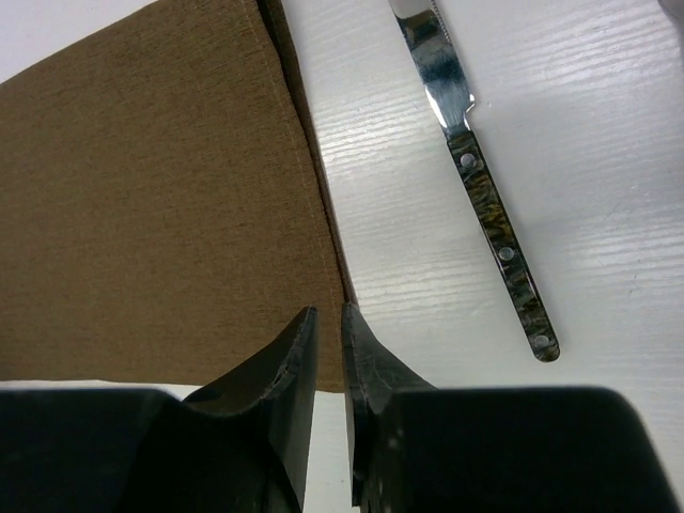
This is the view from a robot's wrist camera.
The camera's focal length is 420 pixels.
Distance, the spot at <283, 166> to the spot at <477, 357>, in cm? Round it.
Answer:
~15 centimeters.
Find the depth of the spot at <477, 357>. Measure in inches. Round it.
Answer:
~9 inches.
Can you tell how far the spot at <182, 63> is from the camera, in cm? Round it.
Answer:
~24 centimeters.
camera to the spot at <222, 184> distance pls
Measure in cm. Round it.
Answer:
~26 centimeters.
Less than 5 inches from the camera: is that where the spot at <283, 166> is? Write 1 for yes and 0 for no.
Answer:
0
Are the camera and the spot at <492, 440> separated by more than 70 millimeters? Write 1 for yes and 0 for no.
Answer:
0
